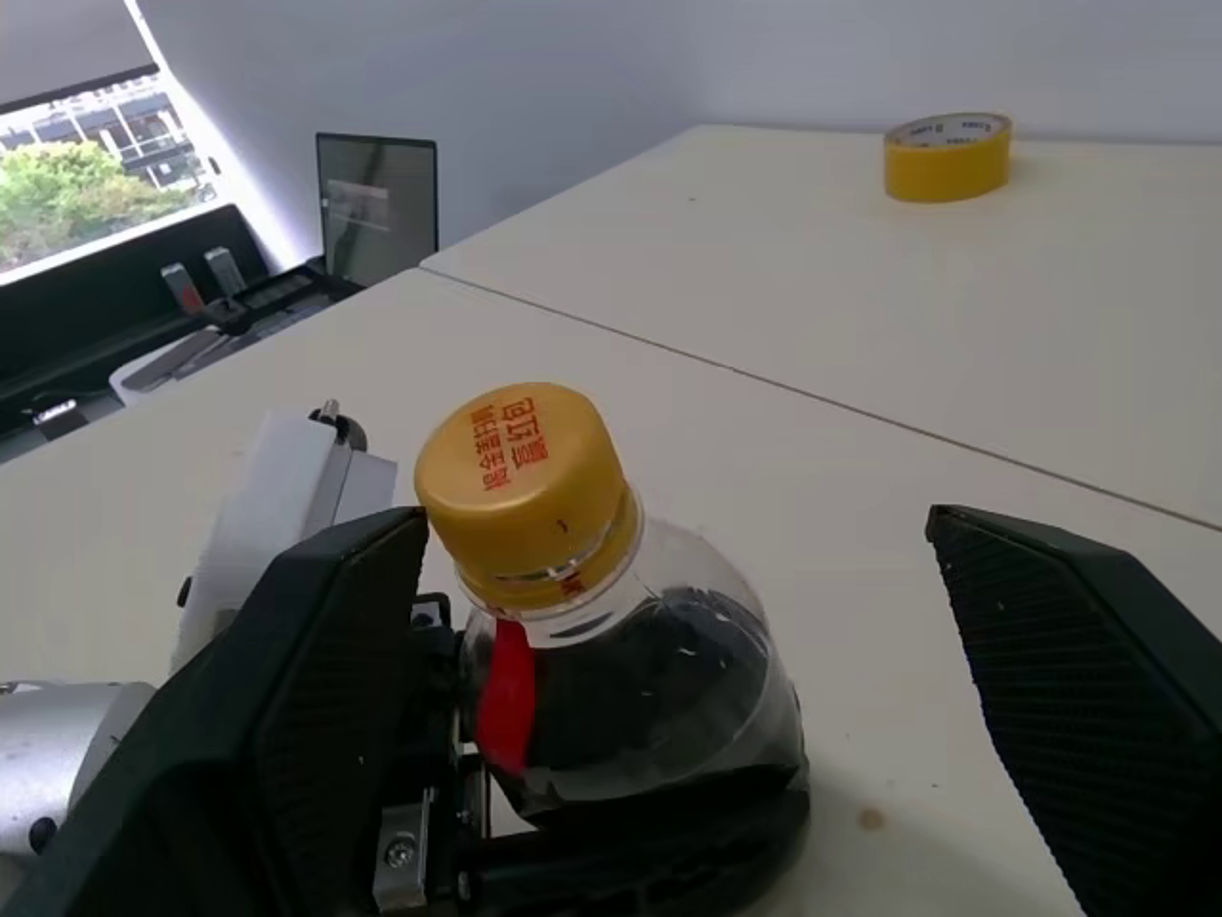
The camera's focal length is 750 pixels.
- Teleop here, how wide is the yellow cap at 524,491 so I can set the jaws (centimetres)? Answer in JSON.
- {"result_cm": 2.8}
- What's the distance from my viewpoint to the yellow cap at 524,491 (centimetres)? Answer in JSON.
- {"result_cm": 10.0}
